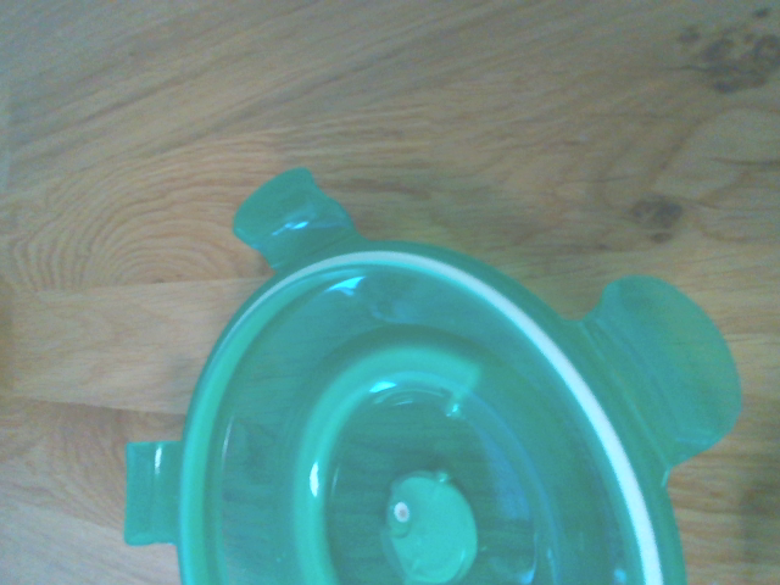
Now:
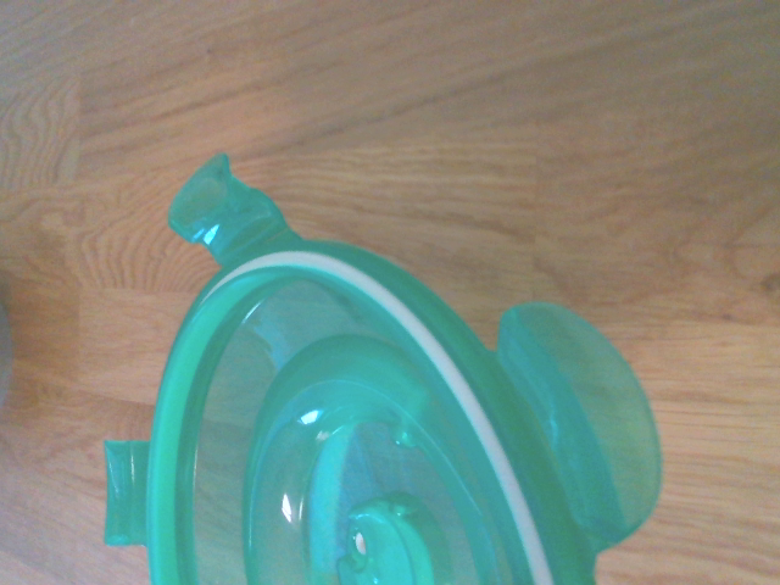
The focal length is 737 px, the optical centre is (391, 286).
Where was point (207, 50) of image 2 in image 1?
[129, 51]
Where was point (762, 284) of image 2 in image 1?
[631, 212]
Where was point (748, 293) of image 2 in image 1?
[617, 222]
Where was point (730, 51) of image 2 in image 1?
[587, 5]
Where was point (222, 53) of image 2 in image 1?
[142, 52]
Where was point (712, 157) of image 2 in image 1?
[578, 102]
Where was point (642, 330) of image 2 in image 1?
[530, 269]
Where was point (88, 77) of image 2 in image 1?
[17, 89]
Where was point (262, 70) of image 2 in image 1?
[180, 64]
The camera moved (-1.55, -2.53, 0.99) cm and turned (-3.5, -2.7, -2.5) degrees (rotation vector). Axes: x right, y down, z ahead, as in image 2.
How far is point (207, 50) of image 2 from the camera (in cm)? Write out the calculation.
Match in image 1: (129, 51)
Lens distortion: small
Corrected for the turn = (129, 51) rotated by (3.5, 2.7, 2.5) degrees = (174, -6)
Shift in y = -6 − 50 = -56 px
Pixels from centre = -6 − 286 = -292 px
Depth = (focal length × move down − pixels from centre × move ahead) ÷ shift = (737 × (-2.53) − (-292) × 0.99) ÷ (-56) = (-1864.61 − (-289.08)) ÷ (-56) = -1575.53 ÷ (-56) = 28.1 cm
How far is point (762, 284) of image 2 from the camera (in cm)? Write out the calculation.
Match in image 1: (631, 212)
Lens distortion: small
Corrected for the turn = (631, 212) rotated by (3.5, 2.7, 2.5) degrees = (676, 176)
Shift in y = 176 − 284 = -108 px
Pixels from centre = 176 − 286 = -110 px
Depth = (focal length × move down − pixels from centre × move ahead) ÷ shift = (737 × (-2.53) − (-110) × 0.99) ÷ (-108) = (-1864.61 − (-108.9)) ÷ (-108) = -1755.71 ÷ (-108) = 16.3 cm
